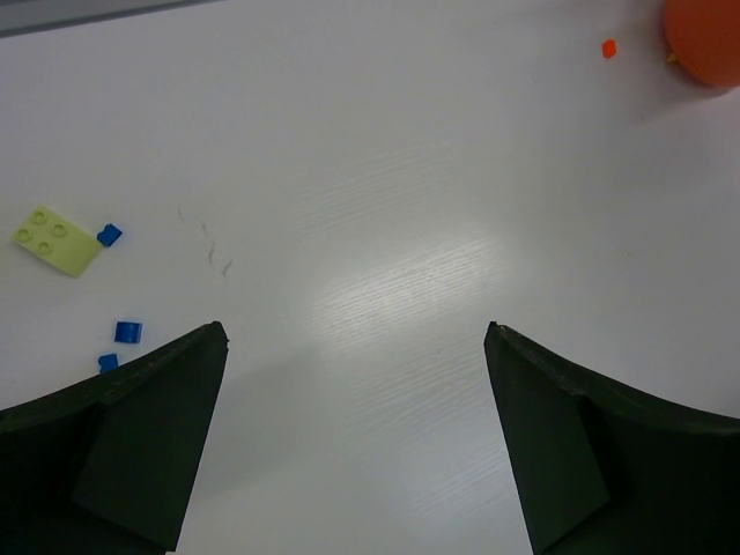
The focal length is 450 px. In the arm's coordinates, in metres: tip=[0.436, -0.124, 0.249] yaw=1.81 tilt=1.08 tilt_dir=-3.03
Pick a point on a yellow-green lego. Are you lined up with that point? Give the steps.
Yellow-green lego: pixel (54, 239)
Spot straight below the gripper: (302, 354)
Gap right in the picture ≈ -0.184 m
Gap up in the picture ≈ 0.083 m
Picture right, in the arm's axes = (cos(yaw), sin(yaw)) = (cos(1.81), sin(1.81)) = (-0.237, 0.972)
Picture up, in the arm's axes = (-sin(yaw), cos(yaw)) = (-0.972, -0.237)
Move = gap right × picture right + gap up × picture up = -0.184 × (-0.237, 0.972) + 0.083 × (-0.972, -0.237) = (-0.037, -0.199) m
New position = tip + move = (0.436, -0.124) + (-0.037, -0.199) = (0.399, -0.323) m
Distance to move = √((-0.037)² + (-0.199)²) = 0.202 m
Lined up (within 0.02 m)? 0.202 ≥ 0.02, so no
